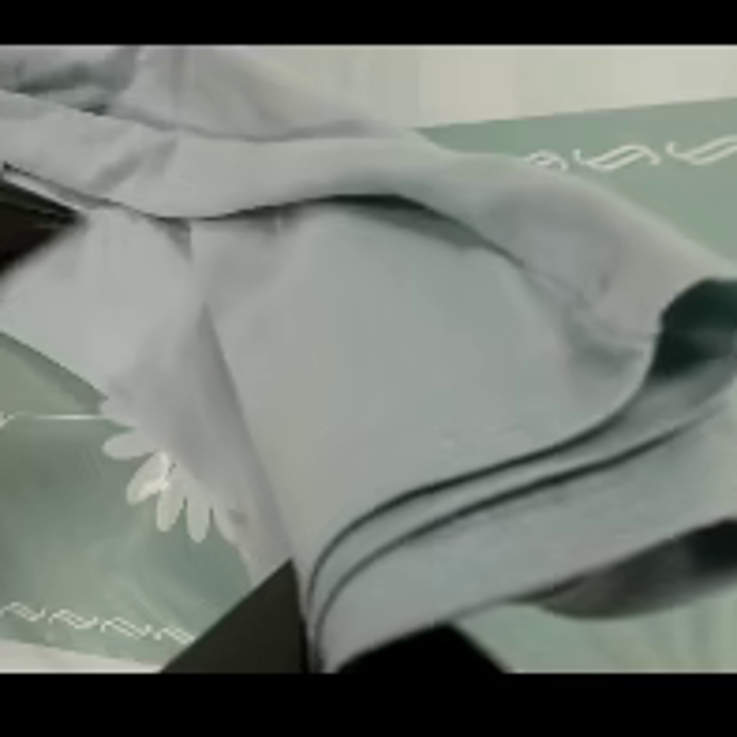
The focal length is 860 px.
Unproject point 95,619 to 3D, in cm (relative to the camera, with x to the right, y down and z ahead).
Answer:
(-14.8, 13.6, 45.3)

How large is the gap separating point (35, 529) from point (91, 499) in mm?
42

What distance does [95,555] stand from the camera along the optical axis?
1.484ft

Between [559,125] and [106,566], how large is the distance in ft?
1.032

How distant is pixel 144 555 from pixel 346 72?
0.261 meters

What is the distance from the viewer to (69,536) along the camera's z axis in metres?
0.457

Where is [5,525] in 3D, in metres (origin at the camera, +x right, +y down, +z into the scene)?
(-0.204, 0.088, 0.468)

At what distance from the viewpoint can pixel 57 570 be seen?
46.0cm

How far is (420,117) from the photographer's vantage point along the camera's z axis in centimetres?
39.5

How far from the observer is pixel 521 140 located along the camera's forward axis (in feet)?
1.258

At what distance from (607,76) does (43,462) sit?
13.30 inches

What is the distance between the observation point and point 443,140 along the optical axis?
1.295ft

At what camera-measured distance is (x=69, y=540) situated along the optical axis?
457 millimetres

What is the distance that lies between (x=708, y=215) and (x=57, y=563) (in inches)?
14.40

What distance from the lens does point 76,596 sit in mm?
457

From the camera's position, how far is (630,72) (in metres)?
0.365

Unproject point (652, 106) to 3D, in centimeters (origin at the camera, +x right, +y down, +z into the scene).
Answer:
(11.7, -10.8, 36.7)
